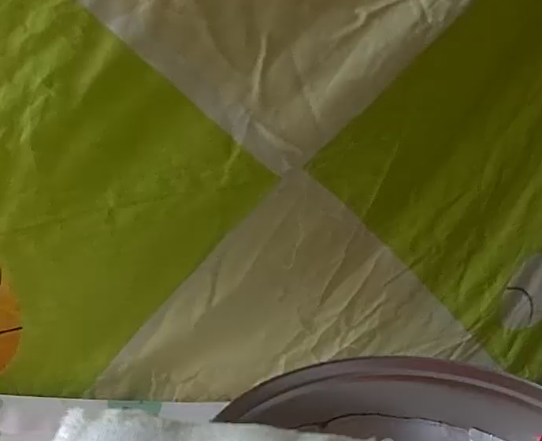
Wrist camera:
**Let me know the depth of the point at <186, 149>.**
I'd say 27.8cm.

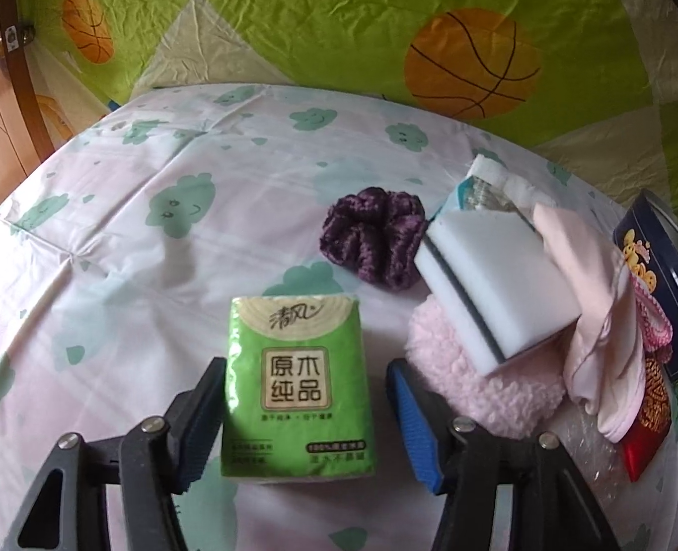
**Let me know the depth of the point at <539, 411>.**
I'd say 9.5cm.

